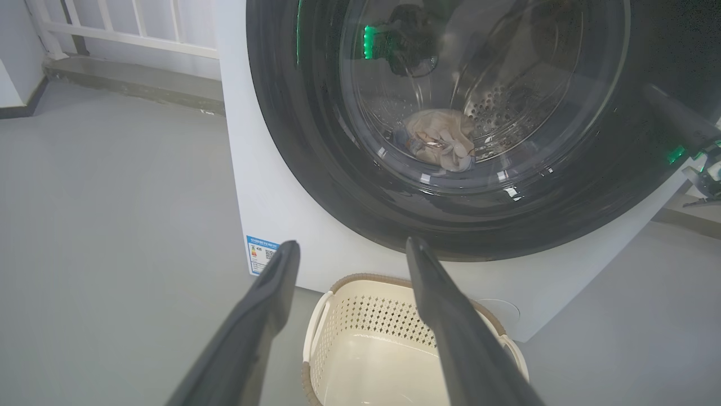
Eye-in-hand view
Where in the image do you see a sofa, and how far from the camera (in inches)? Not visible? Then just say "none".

none

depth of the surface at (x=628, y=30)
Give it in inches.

9.8 inches

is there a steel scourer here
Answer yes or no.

No

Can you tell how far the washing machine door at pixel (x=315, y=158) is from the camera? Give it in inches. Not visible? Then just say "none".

15.8 inches

